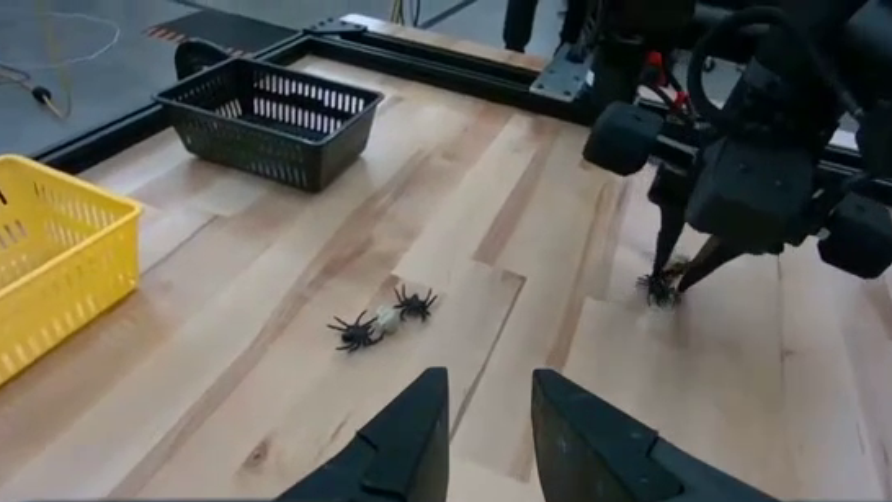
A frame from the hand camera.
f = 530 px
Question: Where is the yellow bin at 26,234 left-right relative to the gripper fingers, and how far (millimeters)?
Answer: Left by 282mm.

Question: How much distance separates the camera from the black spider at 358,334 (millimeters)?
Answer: Approx. 322mm.

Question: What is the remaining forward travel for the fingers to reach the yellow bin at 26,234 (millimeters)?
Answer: Approx. 236mm.

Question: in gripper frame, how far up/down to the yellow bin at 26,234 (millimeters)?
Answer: Down by 21mm.

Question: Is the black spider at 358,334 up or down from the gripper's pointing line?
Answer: Down.

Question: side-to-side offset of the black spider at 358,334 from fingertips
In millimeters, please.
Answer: Left by 63mm.

